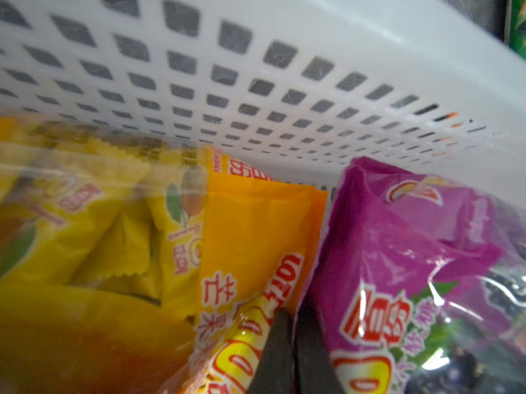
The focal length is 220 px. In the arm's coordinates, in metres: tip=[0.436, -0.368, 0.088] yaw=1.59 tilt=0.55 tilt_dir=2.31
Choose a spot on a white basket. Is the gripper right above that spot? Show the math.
White basket: pixel (276, 77)
Where the gripper would land: (289, 318)
Gap right in the picture ≈ -0.011 m
Gap up in the picture ≈ 0.084 m
Picture right, in the arm's axes = (cos(yaw), sin(yaw)) = (cos(1.59), sin(1.59)) = (-0.019, 1.000)
Picture up, in the arm's axes = (-sin(yaw), cos(yaw)) = (-1.000, -0.019)
Move = gap right · picture right + gap up · picture up = -0.011 · (-0.019, 1.000) + 0.084 · (-1.000, -0.019) = (-0.084, -0.013) m
New position = tip + move = (0.436, -0.368) + (-0.084, -0.013) = (0.352, -0.381) m
Distance to move = √((-0.084)² + (-0.013)²) = 0.085 m
Lined up (within 0.02 m)? 0.085 ≥ 0.02, so no
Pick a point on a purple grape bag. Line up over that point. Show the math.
Purple grape bag: pixel (429, 310)
Where the gripper would land: (289, 318)
Gap right in the picture ≈ 0.037 m
Gap up in the picture ≈ 0.013 m
Picture right, in the arm's axes = (cos(yaw), sin(yaw)) = (cos(1.59), sin(1.59)) = (-0.019, 1.000)
Picture up, in the arm's axes = (-sin(yaw), cos(yaw)) = (-1.000, -0.019)
Move = gap right · picture right + gap up · picture up = 0.037 · (-0.019, 1.000) + 0.013 · (-1.000, -0.019) = (-0.014, 0.037) m
New position = tip + move = (0.436, -0.368) + (-0.014, 0.037) = (0.422, -0.331) m
Distance to move = √((-0.014)² + 0.037²) = 0.040 m
Lined up to begin with (within 0.02 m)? 0.040 ≥ 0.02, so no
